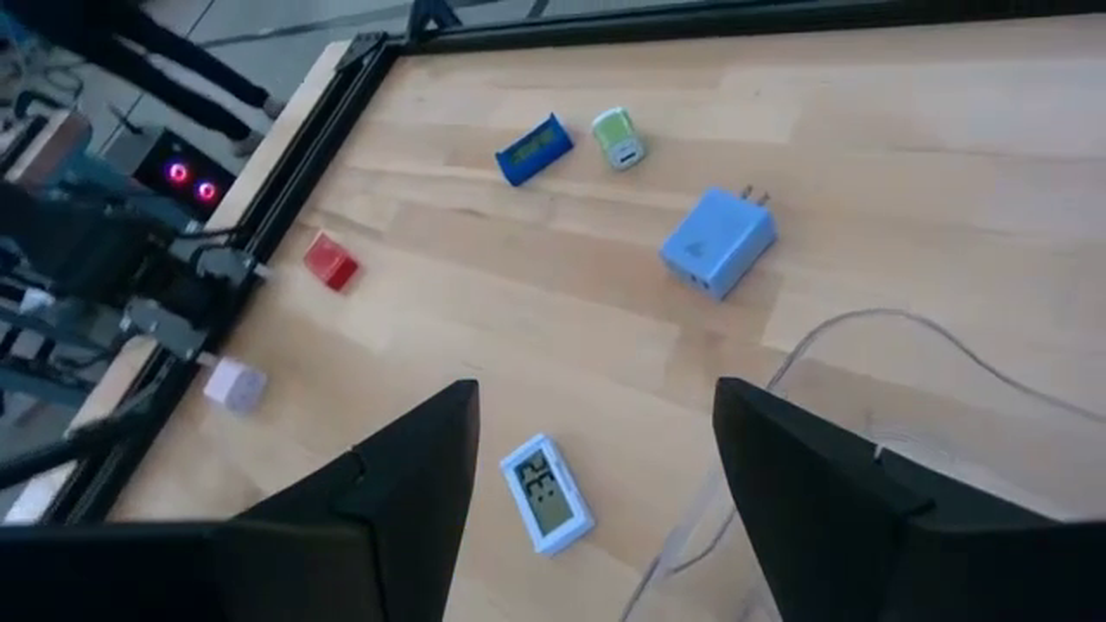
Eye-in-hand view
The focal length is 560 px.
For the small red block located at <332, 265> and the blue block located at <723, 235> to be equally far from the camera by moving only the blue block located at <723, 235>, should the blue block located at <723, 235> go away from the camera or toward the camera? away from the camera
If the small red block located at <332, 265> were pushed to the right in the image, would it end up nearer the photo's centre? yes
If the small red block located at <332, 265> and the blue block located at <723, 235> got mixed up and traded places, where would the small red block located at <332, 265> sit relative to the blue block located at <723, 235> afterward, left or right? right
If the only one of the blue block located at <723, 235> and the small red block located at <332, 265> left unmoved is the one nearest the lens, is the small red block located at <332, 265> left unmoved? no
